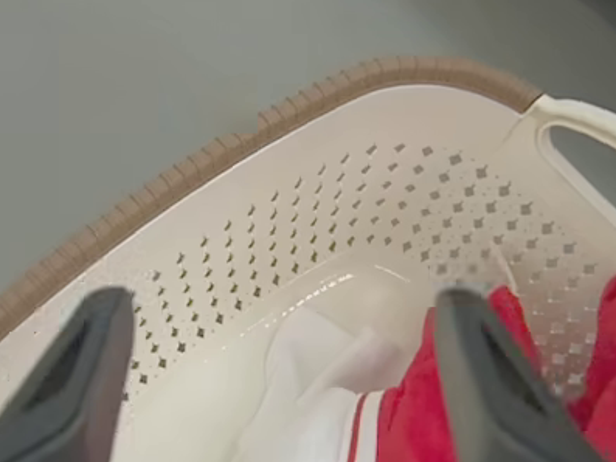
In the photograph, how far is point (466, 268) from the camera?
0.351 metres

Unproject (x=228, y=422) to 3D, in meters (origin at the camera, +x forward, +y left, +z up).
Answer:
(0.333, 0.035, -0.084)

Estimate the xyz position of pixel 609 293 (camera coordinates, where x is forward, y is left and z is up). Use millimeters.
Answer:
(287, -109, -23)

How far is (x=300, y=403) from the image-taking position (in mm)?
331

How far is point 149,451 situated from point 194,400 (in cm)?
2.9

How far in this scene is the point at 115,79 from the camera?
0.395 meters

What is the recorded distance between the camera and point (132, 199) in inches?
9.14

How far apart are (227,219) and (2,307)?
0.295 ft

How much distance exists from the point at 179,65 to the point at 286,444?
0.210 meters

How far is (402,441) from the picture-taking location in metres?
0.269

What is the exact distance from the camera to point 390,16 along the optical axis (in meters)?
0.442

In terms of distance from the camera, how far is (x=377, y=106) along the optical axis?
28.4cm

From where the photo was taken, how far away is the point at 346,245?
0.359 metres

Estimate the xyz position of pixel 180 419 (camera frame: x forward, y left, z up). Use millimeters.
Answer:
(329, 55, -82)

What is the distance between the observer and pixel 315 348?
35.3 centimetres

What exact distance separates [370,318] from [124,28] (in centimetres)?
20.0
